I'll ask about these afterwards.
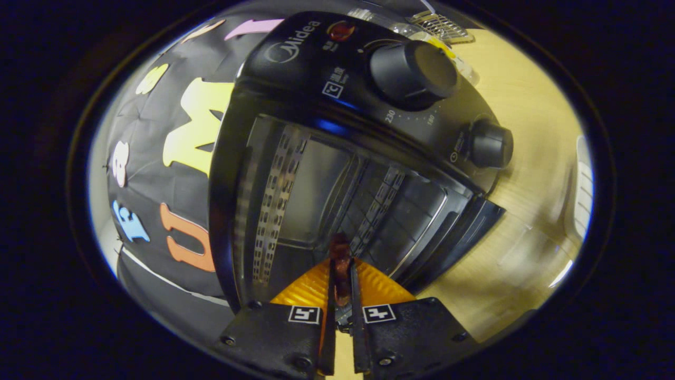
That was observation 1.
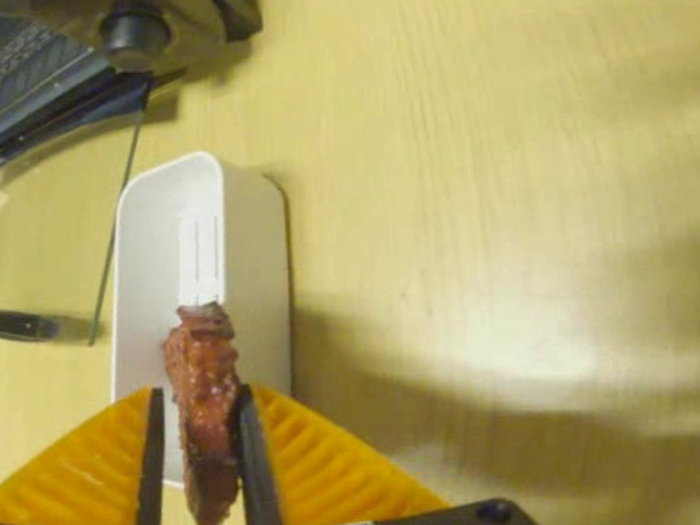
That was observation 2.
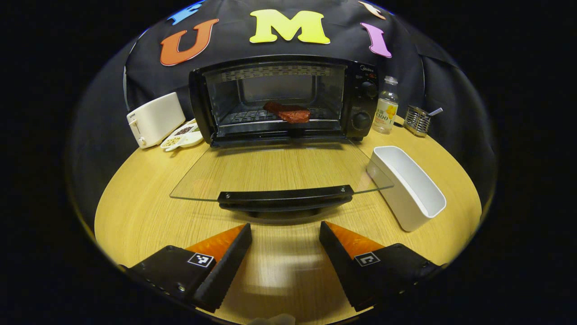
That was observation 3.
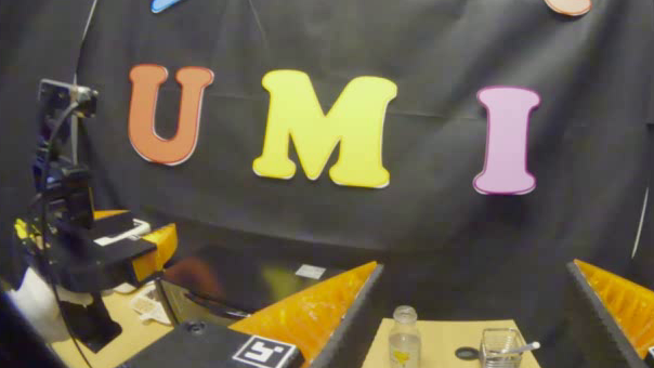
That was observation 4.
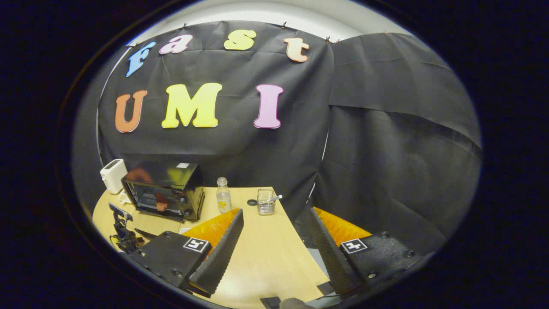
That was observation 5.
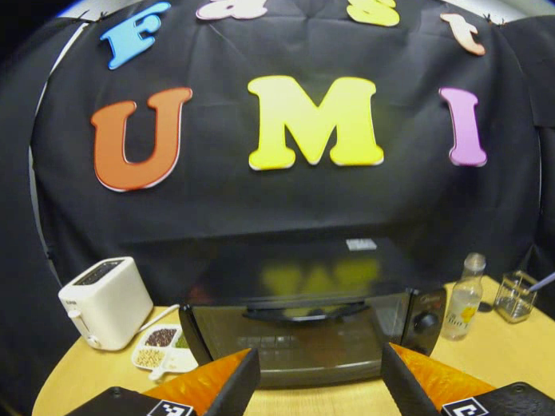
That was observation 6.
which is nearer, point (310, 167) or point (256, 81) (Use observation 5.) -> Point (256, 81).
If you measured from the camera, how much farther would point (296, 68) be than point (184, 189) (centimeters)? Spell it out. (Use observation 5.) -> Thirty-one centimetres.
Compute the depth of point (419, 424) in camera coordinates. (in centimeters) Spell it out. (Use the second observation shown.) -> Twenty centimetres.
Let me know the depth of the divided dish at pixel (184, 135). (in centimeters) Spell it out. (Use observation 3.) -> Thirty-one centimetres.
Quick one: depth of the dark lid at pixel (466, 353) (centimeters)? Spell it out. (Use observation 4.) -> Sixty-three centimetres.
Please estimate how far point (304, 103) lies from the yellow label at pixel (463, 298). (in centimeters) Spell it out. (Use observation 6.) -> Fifty-nine centimetres.
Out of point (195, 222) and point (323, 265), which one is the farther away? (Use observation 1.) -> Point (195, 222).
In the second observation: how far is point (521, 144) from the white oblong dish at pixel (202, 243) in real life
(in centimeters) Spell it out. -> Seventeen centimetres.
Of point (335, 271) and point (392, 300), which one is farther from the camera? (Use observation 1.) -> Point (335, 271).
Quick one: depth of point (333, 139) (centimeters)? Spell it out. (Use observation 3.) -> Twenty-five centimetres.
